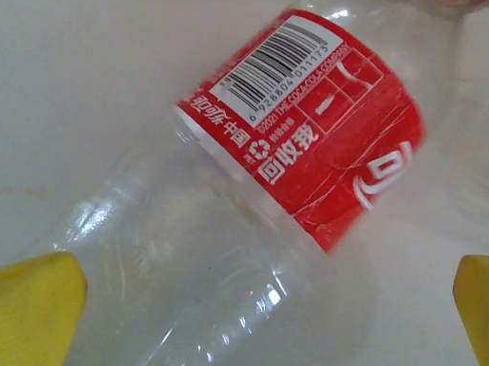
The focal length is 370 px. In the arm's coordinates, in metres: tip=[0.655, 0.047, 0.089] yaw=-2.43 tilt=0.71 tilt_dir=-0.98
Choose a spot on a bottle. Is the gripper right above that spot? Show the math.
Bottle: pixel (270, 194)
Spot straight below the gripper: (253, 263)
Error right in the picture ≈ -0.001 m
Error up in the picture ≈ 0.019 m
Picture right, in the arm's axes = (cos(yaw), sin(yaw)) = (cos(-2.43), sin(-2.43)) = (-0.757, -0.653)
Picture up, in the arm's axes = (-sin(yaw), cos(yaw)) = (0.653, -0.757)
Move = error right × picture right + error up × picture up = -0.001 × (-0.757, -0.653) + 0.019 × (0.653, -0.757) = (0.013, -0.014) m
Target = tip + move = (0.655, 0.047) + (0.013, -0.014) = (0.668, 0.033) m
Length of the move = √(0.013² + (-0.014)²) = 0.019 m
Lined up (within 0.02 m)? 0.019 < 0.02, so yes
